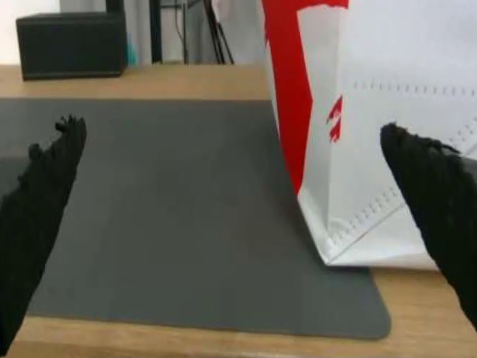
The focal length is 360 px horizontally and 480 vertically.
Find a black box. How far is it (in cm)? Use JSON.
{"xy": [62, 44], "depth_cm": 71.4}
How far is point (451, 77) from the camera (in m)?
0.202
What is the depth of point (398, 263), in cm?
23.1
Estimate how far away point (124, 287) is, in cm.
26.2
